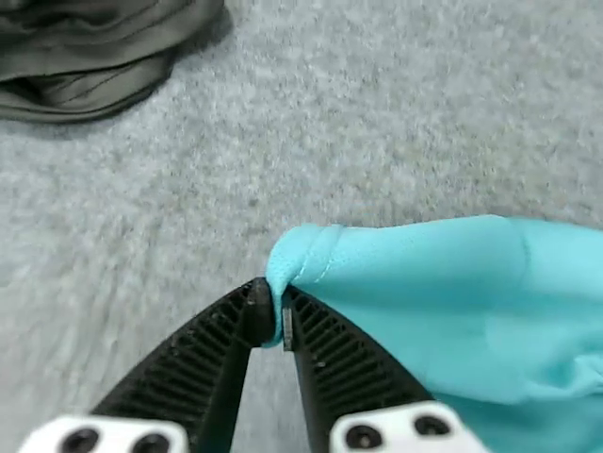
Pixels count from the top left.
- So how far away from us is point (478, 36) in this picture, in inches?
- Approx. 8.6 in.
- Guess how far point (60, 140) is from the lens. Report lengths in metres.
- Approx. 0.205 m.
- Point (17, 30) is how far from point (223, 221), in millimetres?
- Approx. 123 mm.
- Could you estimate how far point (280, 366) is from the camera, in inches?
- Approx. 7.3 in.
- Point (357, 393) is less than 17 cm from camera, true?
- Yes.
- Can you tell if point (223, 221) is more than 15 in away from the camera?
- No.
